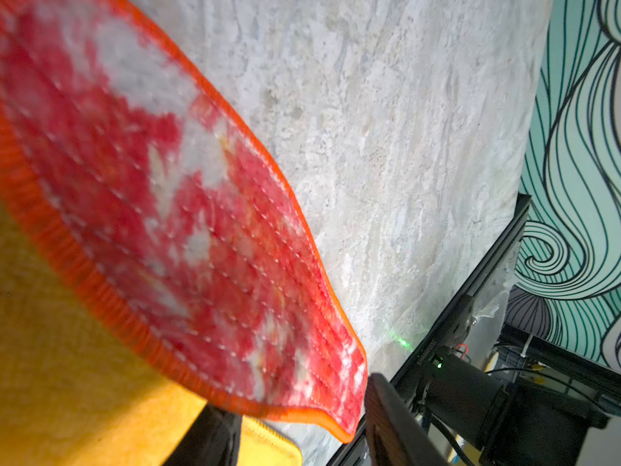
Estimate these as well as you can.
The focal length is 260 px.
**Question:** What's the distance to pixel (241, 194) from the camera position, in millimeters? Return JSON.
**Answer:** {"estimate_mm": 95}

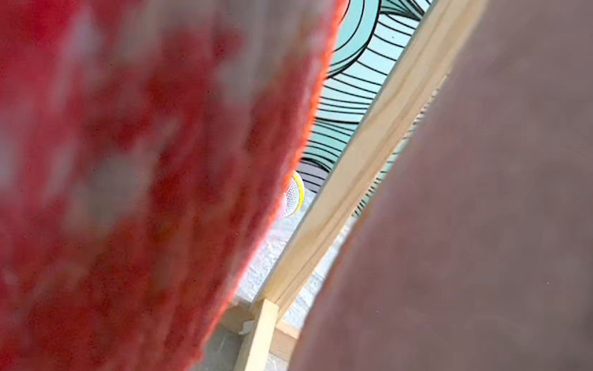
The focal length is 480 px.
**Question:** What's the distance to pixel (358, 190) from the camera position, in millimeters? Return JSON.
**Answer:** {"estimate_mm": 295}

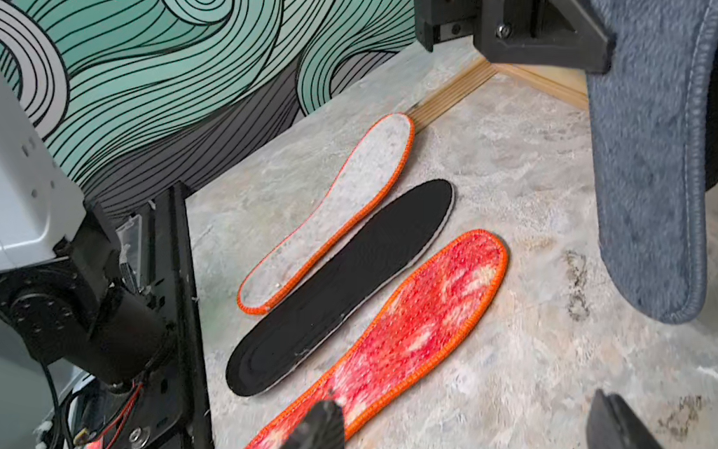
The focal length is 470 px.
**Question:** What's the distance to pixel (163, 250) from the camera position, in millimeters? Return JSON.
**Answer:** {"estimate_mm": 643}

